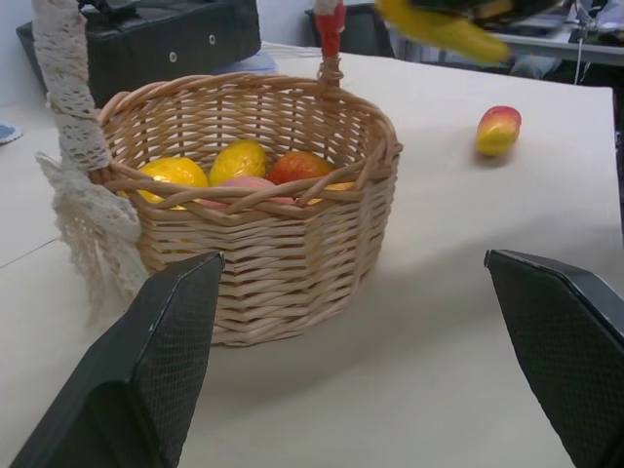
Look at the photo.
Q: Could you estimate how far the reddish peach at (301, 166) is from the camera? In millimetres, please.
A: 316
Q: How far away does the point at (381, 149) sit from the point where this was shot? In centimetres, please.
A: 20.2
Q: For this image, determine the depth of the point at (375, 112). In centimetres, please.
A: 25.8
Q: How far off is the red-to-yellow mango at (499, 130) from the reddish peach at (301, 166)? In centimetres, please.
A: 25.0
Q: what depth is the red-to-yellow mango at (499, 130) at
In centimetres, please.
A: 42.3
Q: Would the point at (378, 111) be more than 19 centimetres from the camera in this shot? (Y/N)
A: Y
